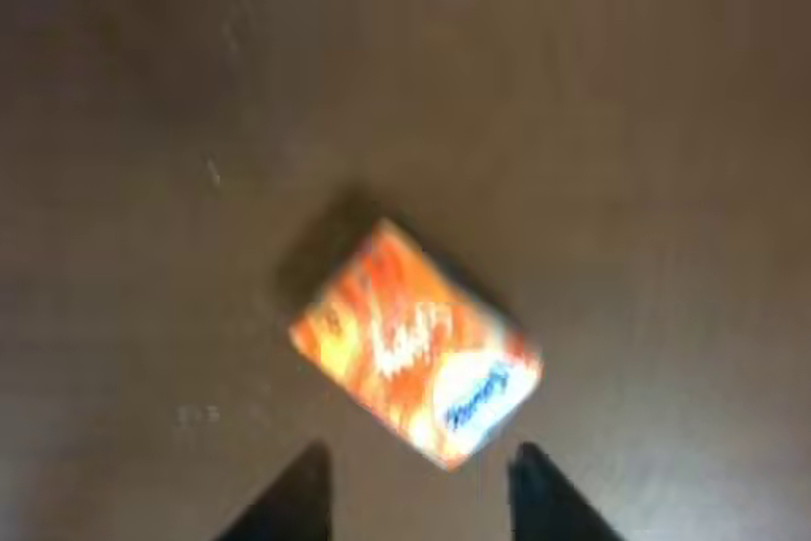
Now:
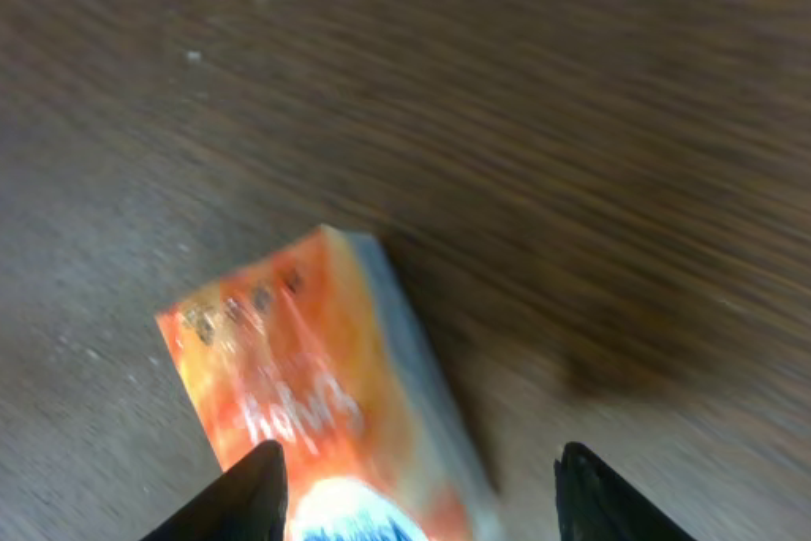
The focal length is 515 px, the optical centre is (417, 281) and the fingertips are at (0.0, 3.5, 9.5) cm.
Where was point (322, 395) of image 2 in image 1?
[422, 324]
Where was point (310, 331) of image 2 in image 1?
[401, 288]
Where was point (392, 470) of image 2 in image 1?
[479, 338]
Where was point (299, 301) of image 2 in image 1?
[387, 274]
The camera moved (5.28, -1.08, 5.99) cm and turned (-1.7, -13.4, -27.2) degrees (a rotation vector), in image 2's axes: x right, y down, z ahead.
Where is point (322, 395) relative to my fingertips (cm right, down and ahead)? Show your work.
Match in image 1: (422, 324)
Lens distortion: small
Without the rotation = (422, 324) rotated by (1.7, 13.4, 27.2) degrees = (523, 336)
Shift in x = 523 - 322 = 201 px
Pixels from centre = 523 - 417 = 106 px
Depth = (focal length * move right - pixels from centre * move ahead) / shift = (515 * 5.28 - 106 * 5.99) / 201 = (2719.2 - 634.94) / 201 = 2084.26 / 201 = 10.4 cm
Right of the camera = (x - centre x) * depth / focal length = (322 - 417) * 10.4 / 515 = -1.9 cm
Down from the camera = (y - centre y) * depth / focal length = (395 - 281) * 10.4 / 515 = 2.3 cm
Offset = (right, down, depth) - fingertips = (-1.9, 2.3, 10.4) - (0.0, 3.5, 9.5) = (-1.9, -1.2, 0.9) cm
Is that point where the fingertips would close? maybe
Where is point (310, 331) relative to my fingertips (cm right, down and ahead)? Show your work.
Match in image 1: (401, 288)
Lens distortion: small
Without the rotation = (401, 288) rotated by (1.7, 13.4, 27.2) degrees = (520, 294)
Shift in x = 520 - 310 = 210 px
Pixels from centre = 520 - 417 = 103 px
Depth = (focal length * move right - pixels from centre * move ahead) / shift = (515 * 5.28 - 103 * 5.99) / 210 = (2719.2 - 616.97) / 210 = 2102.23 / 210 = 10.0 cm
Right of the camera = (x - centre x) * depth / focal length = (310 - 417) * 10.0 / 515 = -2.1 cm
Down from the camera = (y - centre y) * depth / focal length = (331 - 281) * 10.0 / 515 = 1.0 cm
Offset = (right, down, depth) - fingertips = (-2.1, 1.0, 10.0) - (0.0, 3.5, 9.5) = (-2.1, -2.5, 0.5) cm
Is that point where the fingertips would close? no
